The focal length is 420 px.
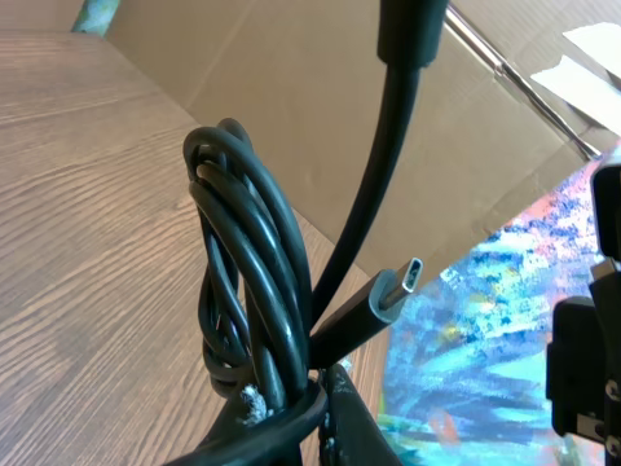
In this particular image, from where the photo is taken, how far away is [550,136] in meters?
0.70

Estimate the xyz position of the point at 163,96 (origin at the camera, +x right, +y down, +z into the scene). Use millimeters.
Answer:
(-290, -269, 823)

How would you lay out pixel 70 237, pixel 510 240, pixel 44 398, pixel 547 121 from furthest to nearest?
pixel 510 240, pixel 547 121, pixel 70 237, pixel 44 398

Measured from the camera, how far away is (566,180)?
727mm

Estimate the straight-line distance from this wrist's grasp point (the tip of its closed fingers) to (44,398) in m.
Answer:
0.35

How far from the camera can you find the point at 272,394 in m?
0.08

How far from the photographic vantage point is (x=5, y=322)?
1.207 feet

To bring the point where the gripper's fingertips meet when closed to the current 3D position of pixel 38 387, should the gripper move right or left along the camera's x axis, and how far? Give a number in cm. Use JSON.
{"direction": "left", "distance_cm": 23.0}

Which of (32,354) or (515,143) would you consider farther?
(515,143)

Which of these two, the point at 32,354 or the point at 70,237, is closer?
the point at 32,354

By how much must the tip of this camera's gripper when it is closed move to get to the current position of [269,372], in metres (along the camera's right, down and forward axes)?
(-0.006, -0.006, -0.012)

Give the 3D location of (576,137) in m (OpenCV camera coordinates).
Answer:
(0.436, -0.156, 0.689)

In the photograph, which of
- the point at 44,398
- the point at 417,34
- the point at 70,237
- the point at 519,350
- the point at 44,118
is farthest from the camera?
the point at 519,350

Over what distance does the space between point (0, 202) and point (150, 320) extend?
0.664 ft

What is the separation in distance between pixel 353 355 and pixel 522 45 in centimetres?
55.4

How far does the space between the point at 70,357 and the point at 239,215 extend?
381 mm

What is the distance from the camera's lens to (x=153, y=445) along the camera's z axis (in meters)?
0.38

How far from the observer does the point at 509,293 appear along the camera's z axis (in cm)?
85.4

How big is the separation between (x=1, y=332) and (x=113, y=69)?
22.55 inches

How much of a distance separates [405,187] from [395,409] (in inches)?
23.07

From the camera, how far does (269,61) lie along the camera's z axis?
0.76m

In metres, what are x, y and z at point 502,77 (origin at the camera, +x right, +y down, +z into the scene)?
(0.310, -0.252, 0.679)

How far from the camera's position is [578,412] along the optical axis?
0.605 ft

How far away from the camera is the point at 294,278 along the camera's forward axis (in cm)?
9.1

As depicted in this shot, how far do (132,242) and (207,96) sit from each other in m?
0.41

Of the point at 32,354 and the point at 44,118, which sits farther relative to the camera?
the point at 44,118

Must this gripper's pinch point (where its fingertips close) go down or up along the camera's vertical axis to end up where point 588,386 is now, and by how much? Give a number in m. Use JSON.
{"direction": "down", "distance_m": 0.032}
